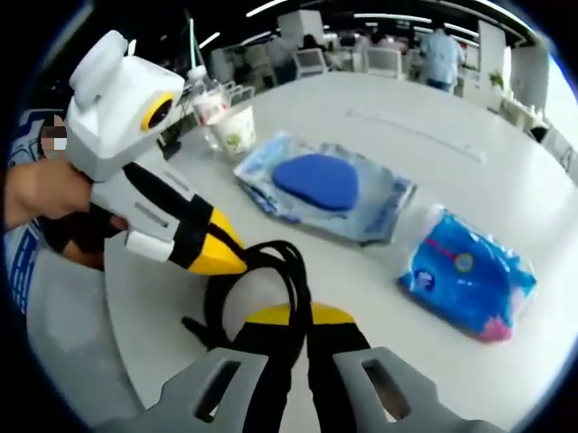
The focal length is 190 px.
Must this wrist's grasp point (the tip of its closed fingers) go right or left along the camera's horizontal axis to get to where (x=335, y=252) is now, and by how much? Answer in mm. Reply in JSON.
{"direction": "right", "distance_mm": 22}

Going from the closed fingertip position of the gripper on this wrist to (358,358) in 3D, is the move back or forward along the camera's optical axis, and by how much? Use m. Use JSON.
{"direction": "back", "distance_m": 0.076}

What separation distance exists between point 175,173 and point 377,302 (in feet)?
0.635

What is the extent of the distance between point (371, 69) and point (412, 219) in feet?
8.198

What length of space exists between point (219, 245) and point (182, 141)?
506mm

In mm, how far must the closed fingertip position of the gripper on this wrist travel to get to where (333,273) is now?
33

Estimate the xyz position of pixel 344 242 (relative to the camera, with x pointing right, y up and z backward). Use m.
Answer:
(0.042, -0.021, -0.170)

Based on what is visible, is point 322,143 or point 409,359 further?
point 322,143

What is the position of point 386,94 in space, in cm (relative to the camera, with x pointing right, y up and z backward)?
(26.4, 37.6, -44.0)

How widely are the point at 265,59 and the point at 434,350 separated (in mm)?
4734

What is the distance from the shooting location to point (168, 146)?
15.78 inches

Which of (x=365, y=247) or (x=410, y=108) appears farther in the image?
(x=410, y=108)

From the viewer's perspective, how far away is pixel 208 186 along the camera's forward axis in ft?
0.882

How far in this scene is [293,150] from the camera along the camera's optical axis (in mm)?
260

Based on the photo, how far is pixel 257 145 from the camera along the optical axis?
1.052 ft

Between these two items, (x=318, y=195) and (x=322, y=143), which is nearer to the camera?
(x=318, y=195)

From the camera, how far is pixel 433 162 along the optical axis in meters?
0.218

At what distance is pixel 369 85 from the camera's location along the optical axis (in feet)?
1.713

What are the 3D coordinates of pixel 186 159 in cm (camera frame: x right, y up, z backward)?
(-24.9, 13.5, -36.1)

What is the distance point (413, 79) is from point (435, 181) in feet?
8.880

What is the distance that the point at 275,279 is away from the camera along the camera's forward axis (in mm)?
159

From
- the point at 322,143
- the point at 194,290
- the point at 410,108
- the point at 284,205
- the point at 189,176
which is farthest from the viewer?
the point at 410,108

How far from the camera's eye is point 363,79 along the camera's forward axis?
23.43 inches

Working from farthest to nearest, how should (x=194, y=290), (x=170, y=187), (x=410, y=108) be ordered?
(x=410, y=108), (x=194, y=290), (x=170, y=187)

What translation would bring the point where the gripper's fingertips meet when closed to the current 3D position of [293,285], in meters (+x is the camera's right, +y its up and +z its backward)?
(-0.015, 0.004, -0.016)

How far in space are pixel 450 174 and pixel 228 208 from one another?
11.94 inches

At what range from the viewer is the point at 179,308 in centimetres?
15.1
